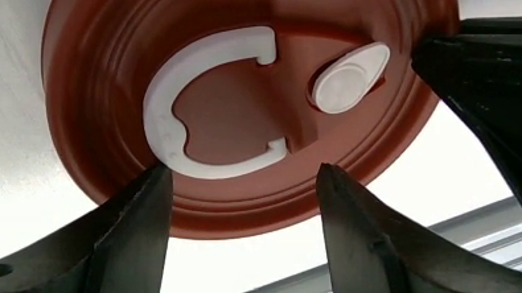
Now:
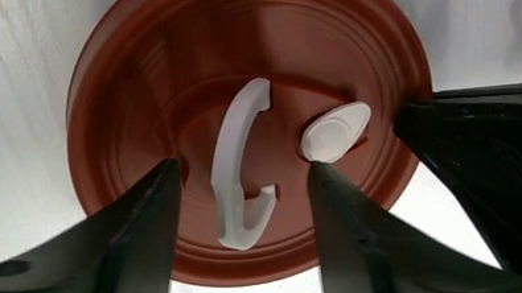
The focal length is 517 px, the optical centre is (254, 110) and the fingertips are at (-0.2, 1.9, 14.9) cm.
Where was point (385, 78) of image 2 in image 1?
[405, 10]
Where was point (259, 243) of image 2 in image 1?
[262, 194]
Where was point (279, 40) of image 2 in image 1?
out of view
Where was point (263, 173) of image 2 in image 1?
[270, 128]
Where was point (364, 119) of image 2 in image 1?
[382, 61]
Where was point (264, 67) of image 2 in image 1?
[269, 12]
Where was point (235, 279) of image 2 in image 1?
[235, 230]
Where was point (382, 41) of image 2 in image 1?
out of view
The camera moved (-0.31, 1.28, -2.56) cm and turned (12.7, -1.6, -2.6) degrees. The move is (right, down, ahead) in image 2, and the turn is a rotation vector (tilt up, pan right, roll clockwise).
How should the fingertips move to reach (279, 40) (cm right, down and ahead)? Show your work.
Match in image 1: out of view, so can't triangulate
Estimated depth ≈ 14.3 cm
Right of the camera = (x − centre x) × depth ÷ focal length = (279 − 254) × 14.3 ÷ 517 = 0.7 cm
Down from the camera = (y − centre y) × depth ÷ focal length = (40 − 110) × 14.3 ÷ 517 = -1.9 cm
Offset = (right, down, depth) − fingertips = (0.7, -1.9, 14.3) − (-0.2, 1.9, 14.9) = (0.9, -3.8, -0.6) cm
Between the fingers? no
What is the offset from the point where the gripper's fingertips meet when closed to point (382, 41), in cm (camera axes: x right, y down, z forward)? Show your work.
Match in image 1: out of view, so can't triangulate
Estimated depth ≈ 15.0 cm
Right of the camera = (x − centre x) × depth ÷ focal length = (382 − 254) × 15.0 ÷ 517 = 3.7 cm
Down from the camera = (y − centre y) × depth ÷ focal length = (41 − 110) × 15.0 ÷ 517 = -2.0 cm
Offset = (right, down, depth) − fingertips = (3.7, -2.0, 15.0) − (-0.2, 1.9, 14.9) = (3.9, -3.9, 0.1) cm
Between the fingers? no
